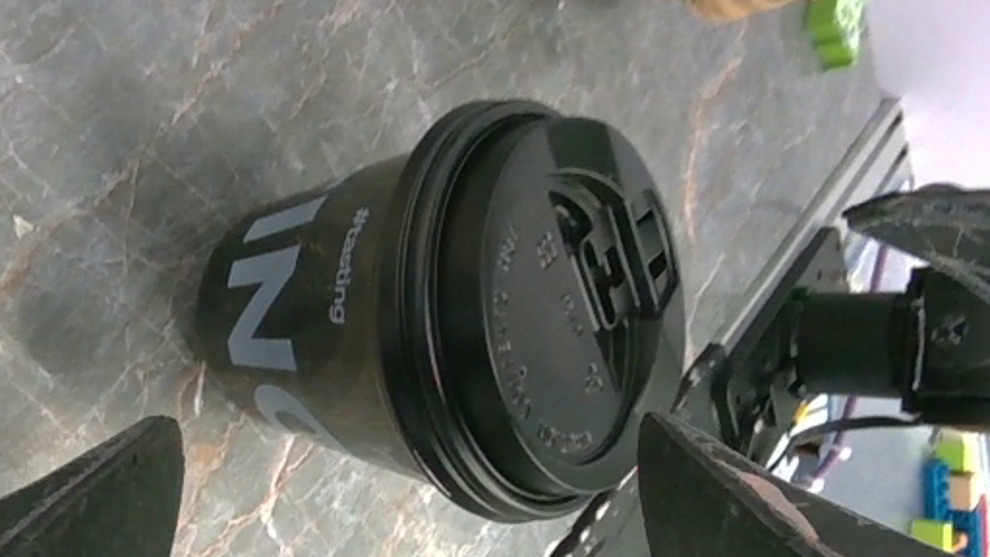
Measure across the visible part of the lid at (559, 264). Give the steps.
True span: about 7.5 cm
Endpoints: (559, 118), (559, 496)
Apparent span = 496 - 118 = 378 px
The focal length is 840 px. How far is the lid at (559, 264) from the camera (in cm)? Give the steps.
Depth = focal length * true span / apparent span = 840 * 7.5 / 378 = 16.7 cm
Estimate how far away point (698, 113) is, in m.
0.438
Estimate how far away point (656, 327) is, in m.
0.192
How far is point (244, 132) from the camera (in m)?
0.240
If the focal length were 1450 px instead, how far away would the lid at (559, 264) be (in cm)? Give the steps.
Depth = focal length * true span / apparent span = 1450 * 7.5 / 378 = 28.8 cm
